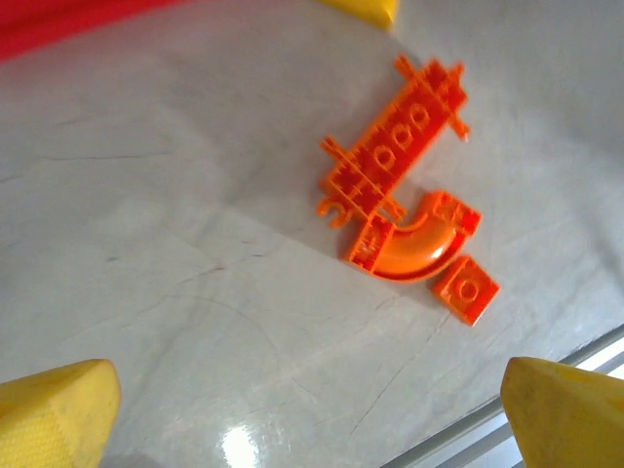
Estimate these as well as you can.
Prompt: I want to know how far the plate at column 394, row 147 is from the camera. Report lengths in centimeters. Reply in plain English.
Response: Looks like 21.2 cm.

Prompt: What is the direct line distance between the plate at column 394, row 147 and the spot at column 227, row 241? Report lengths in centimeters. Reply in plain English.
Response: Looks like 10.6 cm.

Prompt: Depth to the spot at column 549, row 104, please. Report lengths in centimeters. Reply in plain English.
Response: Roughly 26.3 cm.

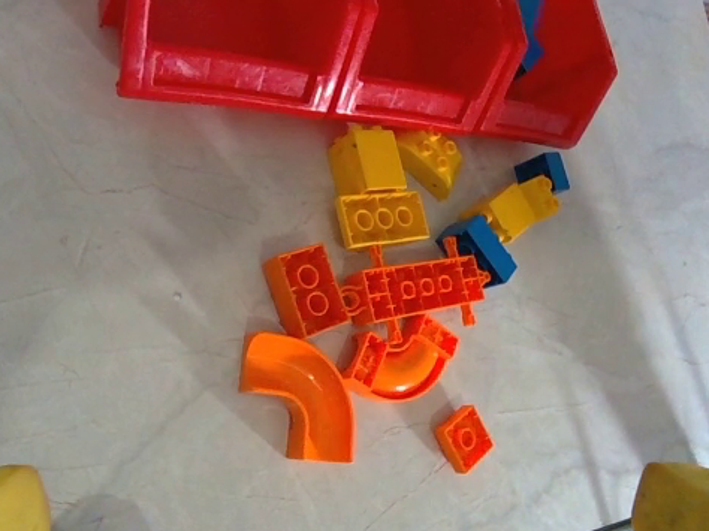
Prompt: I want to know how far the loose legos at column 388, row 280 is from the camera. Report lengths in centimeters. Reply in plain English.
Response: Looks like 36.2 cm.

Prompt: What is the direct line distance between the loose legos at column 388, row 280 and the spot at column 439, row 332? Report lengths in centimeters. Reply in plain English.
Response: Looks like 4.9 cm.

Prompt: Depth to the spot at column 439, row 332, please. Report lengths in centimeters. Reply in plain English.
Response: Roughly 37.5 cm.

